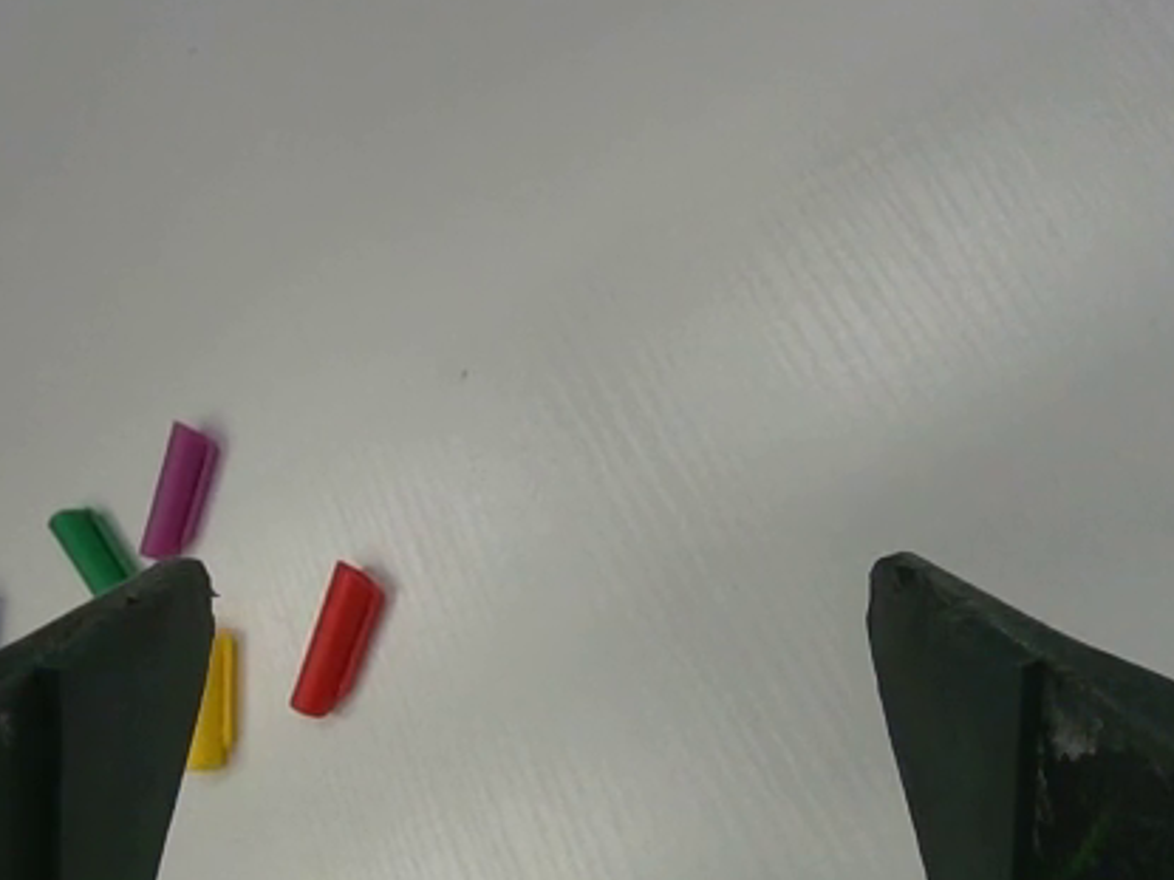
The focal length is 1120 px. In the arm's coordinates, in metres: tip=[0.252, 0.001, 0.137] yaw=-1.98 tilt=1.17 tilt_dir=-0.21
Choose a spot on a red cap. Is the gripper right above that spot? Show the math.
Red cap: pixel (338, 635)
Spot straight below the gripper: (770, 638)
Error right in the picture ≈ -0.114 m
Error up in the picture ≈ 0.005 m
Picture right, in the arm's axes = (cos(yaw), sin(yaw)) = (cos(-1.98), sin(-1.98)) = (-0.398, -0.917)
Picture up, in the arm's axes = (-sin(yaw), cos(yaw)) = (0.917, -0.398)
Move = error right × picture right + error up × picture up = -0.114 × (-0.398, -0.917) + 0.005 × (0.917, -0.398) = (0.050, 0.103) m
Target = tip + move = (0.252, 0.001) + (0.050, 0.103) = (0.302, 0.104) m
Distance to move = √(0.050² + 0.103²) = 0.114 m
Lined up (within 0.02 m)? 0.114 ≥ 0.02, so no
